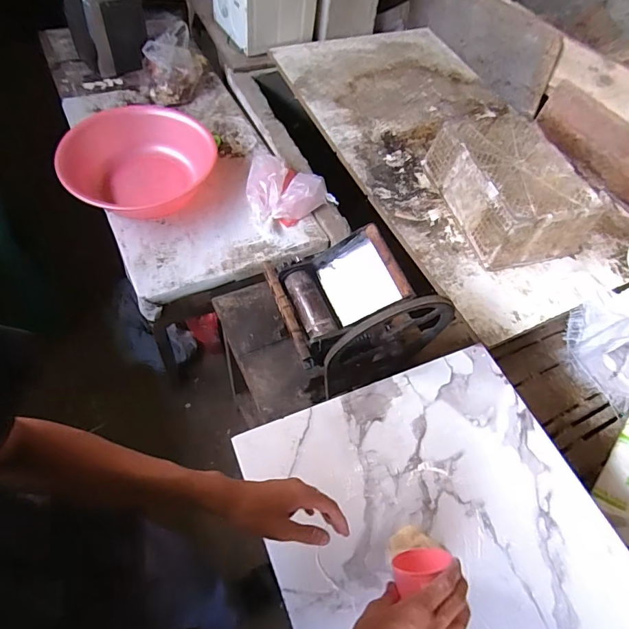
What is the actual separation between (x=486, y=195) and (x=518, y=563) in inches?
36.08

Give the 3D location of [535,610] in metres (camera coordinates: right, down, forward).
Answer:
(0.305, 0.407, 0.586)

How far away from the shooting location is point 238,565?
4.053 feet

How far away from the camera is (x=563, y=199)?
1.171m

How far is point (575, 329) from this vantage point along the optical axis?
47.73 inches

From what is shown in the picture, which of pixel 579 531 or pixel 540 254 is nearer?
pixel 579 531

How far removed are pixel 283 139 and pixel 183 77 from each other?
0.425m

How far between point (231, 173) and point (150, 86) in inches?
20.14

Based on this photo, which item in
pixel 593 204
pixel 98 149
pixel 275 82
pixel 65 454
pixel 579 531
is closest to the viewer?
pixel 65 454

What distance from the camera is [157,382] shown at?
5.068 ft

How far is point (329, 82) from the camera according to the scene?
1612 millimetres

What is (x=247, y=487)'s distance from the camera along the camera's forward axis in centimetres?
46.9

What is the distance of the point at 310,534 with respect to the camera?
1.583 feet

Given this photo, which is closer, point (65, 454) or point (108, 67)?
point (65, 454)

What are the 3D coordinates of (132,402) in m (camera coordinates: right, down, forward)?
(-0.658, 0.320, 1.543)

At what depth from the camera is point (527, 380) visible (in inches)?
48.69

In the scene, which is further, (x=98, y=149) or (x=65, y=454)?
(x=98, y=149)

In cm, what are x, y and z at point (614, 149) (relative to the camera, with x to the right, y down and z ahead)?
(102.0, -56.2, 145.0)

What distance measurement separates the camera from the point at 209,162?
132.5 cm

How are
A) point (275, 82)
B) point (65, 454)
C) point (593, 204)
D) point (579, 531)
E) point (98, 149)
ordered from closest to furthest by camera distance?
point (65, 454)
point (579, 531)
point (593, 204)
point (98, 149)
point (275, 82)

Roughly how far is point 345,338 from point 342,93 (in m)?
1.238

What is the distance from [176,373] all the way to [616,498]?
1326 millimetres

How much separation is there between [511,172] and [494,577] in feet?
3.420
